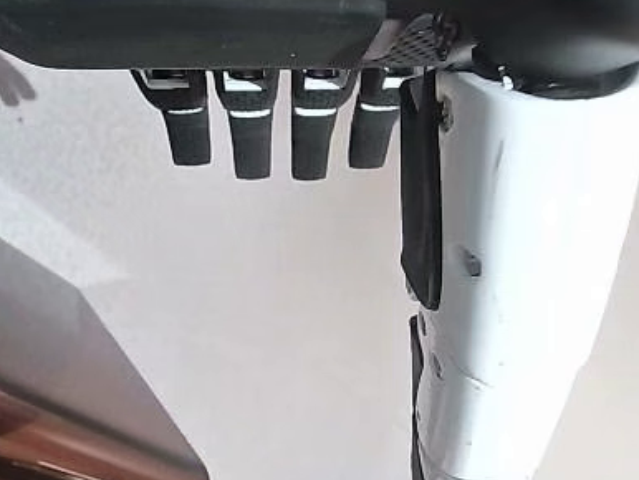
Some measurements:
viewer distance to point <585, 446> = 1.323 meters.
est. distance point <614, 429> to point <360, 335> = 0.622 meters.
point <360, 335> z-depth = 1.259 meters.
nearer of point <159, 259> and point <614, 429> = Point <159, 259>.
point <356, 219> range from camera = 1.126 meters.
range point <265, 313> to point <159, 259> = 0.275 meters.
